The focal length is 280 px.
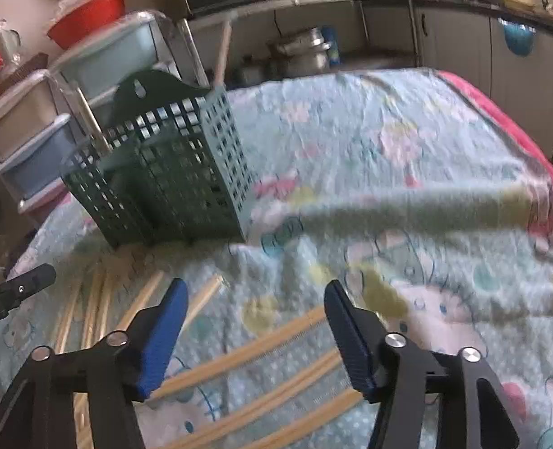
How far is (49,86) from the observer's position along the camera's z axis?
53.2cm

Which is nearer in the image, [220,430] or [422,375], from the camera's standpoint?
[422,375]

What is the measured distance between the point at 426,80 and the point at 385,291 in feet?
1.56

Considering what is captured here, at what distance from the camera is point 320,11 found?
1.13m

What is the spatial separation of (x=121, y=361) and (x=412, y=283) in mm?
177

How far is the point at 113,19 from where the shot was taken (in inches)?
21.10

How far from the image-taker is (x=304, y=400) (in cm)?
13.6

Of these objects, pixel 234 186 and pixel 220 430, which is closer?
pixel 220 430

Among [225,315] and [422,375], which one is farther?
[225,315]

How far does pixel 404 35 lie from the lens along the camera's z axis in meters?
1.12

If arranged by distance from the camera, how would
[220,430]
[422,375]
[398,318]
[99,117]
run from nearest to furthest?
1. [422,375]
2. [220,430]
3. [398,318]
4. [99,117]

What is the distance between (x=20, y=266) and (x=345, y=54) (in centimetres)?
157.4

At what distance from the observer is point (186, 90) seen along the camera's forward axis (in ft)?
0.73

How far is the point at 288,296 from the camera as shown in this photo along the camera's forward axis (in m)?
0.19

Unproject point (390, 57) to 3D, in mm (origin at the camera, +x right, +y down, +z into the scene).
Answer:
(591, -831, 1123)

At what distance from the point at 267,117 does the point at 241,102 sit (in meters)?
0.13

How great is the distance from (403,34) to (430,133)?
1.32 m

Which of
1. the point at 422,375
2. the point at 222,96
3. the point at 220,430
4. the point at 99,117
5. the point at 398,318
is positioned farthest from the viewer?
the point at 99,117

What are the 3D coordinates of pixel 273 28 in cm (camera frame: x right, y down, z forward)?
(0.4, -91.5, 105.9)

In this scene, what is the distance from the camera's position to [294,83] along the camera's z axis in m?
0.55

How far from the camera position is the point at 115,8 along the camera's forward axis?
52.2 cm

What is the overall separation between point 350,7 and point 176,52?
3.526ft

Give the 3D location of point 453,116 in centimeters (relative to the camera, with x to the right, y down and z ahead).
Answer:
(25.8, -15.1, 31.9)
